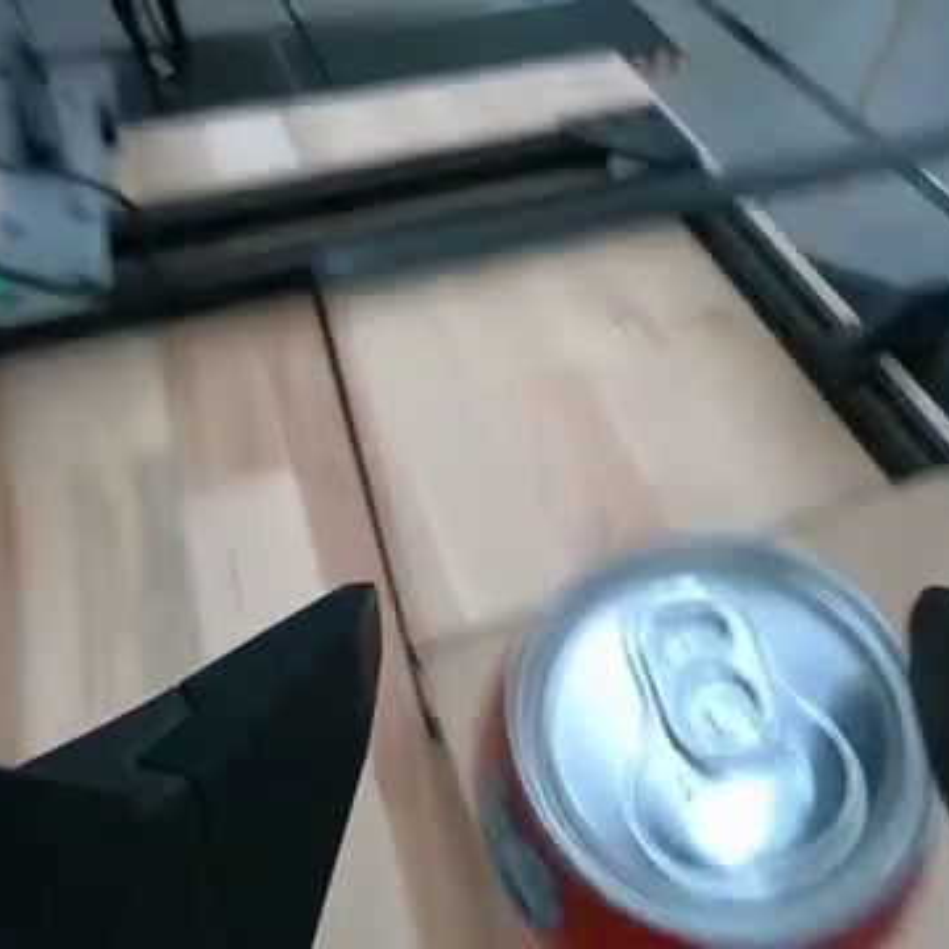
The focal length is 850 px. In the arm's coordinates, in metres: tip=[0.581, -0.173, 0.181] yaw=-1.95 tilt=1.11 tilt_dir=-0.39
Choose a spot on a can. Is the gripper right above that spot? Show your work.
Can: at (710, 713)
Where the gripper would land: (644, 692)
Gap right in the picture ≈ 0.009 m
Gap up in the picture ≈ -0.004 m
Picture right, in the arm's axes = (cos(yaw), sin(yaw)) = (cos(-1.95), sin(-1.95)) = (-0.370, -0.929)
Picture up, in the arm's axes = (-sin(yaw), cos(yaw)) = (0.929, -0.370)
Move = gap right × picture right + gap up × picture up = 0.009 × (-0.370, -0.929) + (-0.004) × (0.929, -0.370) = (-0.007, -0.007) m
New position = tip + move = (0.581, -0.173) + (-0.007, -0.007) = (0.574, -0.180) m
Distance to move = √((-0.007)² + (-0.007)²) = 0.010 m
Lined up (within 0.02 m)? 0.010 < 0.02, so yes
